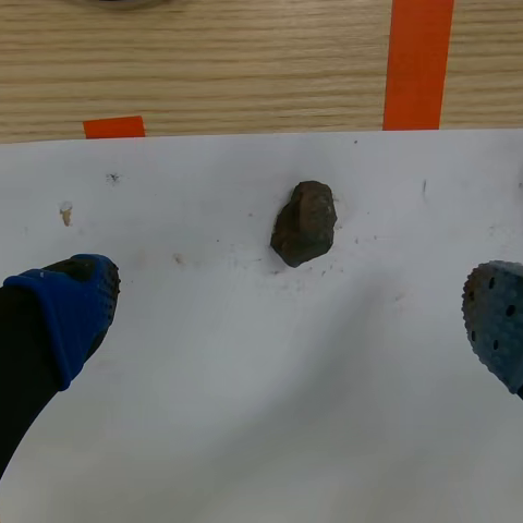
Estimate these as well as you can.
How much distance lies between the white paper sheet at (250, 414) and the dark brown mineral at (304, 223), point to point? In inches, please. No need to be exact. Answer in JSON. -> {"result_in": 4}
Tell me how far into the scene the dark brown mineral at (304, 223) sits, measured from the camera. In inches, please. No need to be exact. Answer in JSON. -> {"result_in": 5}
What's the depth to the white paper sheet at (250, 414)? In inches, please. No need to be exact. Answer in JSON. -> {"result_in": 7}
